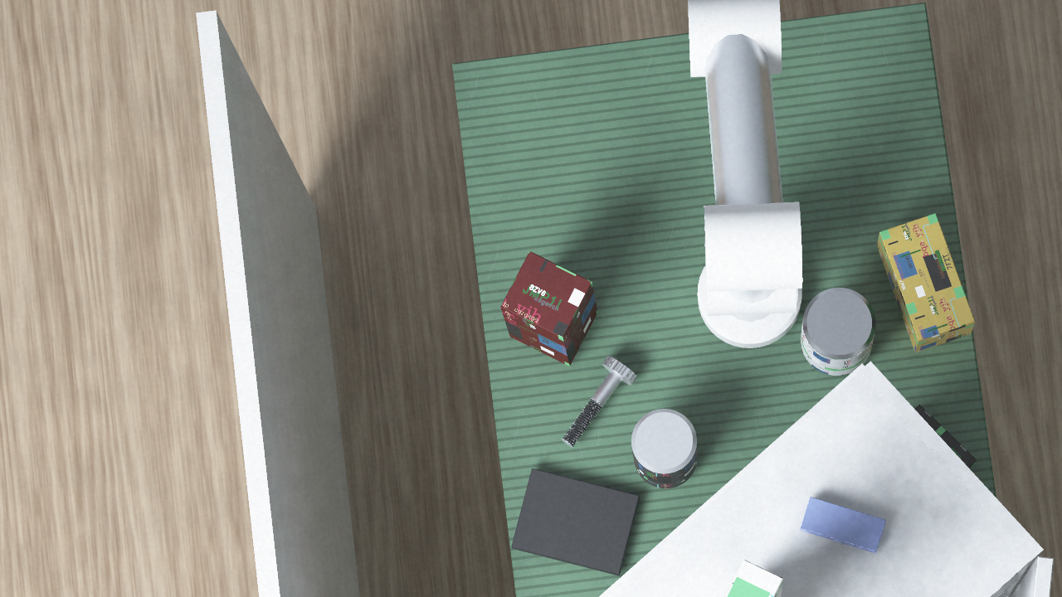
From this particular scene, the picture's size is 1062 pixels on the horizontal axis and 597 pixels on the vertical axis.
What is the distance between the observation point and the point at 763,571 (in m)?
3.335

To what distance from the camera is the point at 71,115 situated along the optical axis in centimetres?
491.5

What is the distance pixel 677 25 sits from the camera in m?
4.898

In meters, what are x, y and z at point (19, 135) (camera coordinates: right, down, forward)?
(-0.631, -0.201, 4.913)

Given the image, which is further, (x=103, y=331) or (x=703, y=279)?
(x=103, y=331)

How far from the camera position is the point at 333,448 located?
4671mm

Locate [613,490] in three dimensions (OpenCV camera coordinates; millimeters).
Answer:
(85, 197, 4093)

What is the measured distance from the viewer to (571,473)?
411.9cm

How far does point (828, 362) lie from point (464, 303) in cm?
89.0

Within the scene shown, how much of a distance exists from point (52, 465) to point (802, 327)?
3.900ft

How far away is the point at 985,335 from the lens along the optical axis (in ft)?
15.784

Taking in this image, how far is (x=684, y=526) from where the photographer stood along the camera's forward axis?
352.4cm

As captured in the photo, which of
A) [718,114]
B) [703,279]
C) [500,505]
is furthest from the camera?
[500,505]

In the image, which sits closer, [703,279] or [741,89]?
[741,89]

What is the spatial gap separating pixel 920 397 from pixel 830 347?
0.150 metres

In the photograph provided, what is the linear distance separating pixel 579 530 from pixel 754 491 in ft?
1.917

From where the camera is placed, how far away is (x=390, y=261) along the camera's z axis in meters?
4.863
